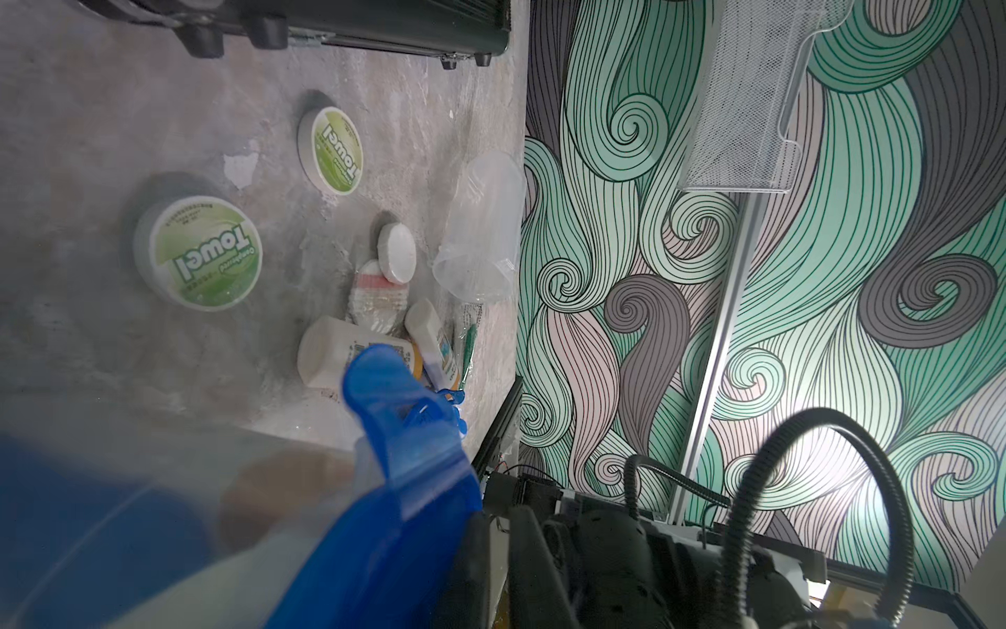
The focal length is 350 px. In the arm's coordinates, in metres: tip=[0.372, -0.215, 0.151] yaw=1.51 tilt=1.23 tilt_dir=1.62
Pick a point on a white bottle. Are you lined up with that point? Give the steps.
White bottle: pixel (424, 326)
Spot straight below the gripper: (147, 408)
Offset right in the picture ≈ 0.186 m
Offset up in the picture ≈ -0.035 m, ignoring height (the point only appears above the landing spot because of the viewpoint)
Picture right, in the arm's axes = (cos(yaw), sin(yaw)) = (cos(1.51), sin(1.51)) = (0.061, 0.998)
Picture up, in the arm's axes = (-sin(yaw), cos(yaw)) = (-0.998, 0.061)
Move = offset right · picture right + offset up · picture up = 0.186 · (0.061, 0.998) + (-0.035) · (-0.998, 0.061) = (0.046, 0.183) m
New position = tip + move = (0.372, -0.215) + (0.046, 0.183) = (0.418, -0.032) m
Length of the move = √(0.046² + 0.183²) = 0.189 m
Lined up (within 0.02 m)? 0.189 ≥ 0.02, so no
